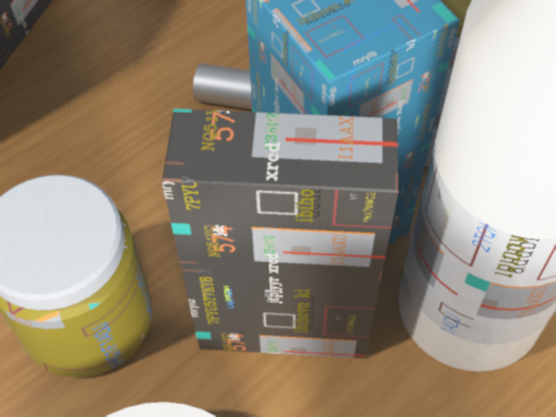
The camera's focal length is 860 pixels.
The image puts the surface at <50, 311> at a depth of 42.9 centimeters.
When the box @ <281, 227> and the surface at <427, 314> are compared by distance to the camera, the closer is the box @ <281, 227>.
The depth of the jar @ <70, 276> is 42.0 centimeters.
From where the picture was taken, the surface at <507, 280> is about 40.4 centimeters away.
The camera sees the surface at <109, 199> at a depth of 44.5 centimeters.
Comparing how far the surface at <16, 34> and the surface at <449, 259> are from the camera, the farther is the surface at <16, 34>.
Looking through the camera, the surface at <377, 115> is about 41.3 centimeters away.
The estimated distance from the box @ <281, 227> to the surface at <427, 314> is 13.2 centimeters.
